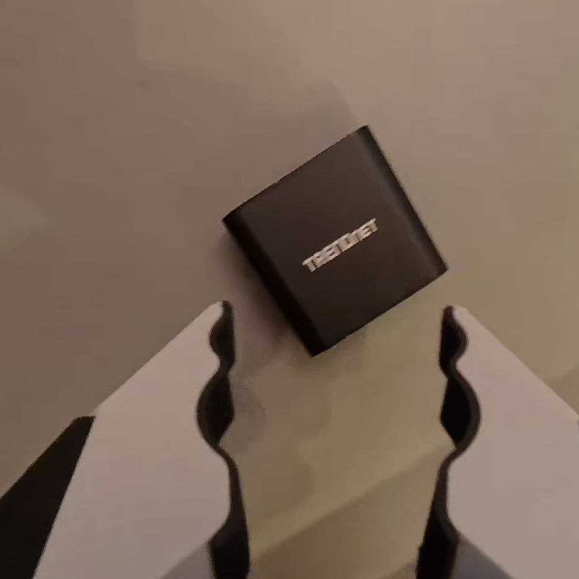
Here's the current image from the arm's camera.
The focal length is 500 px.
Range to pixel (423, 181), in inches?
6.9
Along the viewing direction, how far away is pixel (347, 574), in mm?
180
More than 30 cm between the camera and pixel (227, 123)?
No
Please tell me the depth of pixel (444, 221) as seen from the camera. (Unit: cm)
17.5
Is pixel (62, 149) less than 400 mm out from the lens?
Yes
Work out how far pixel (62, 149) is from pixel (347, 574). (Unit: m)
0.182
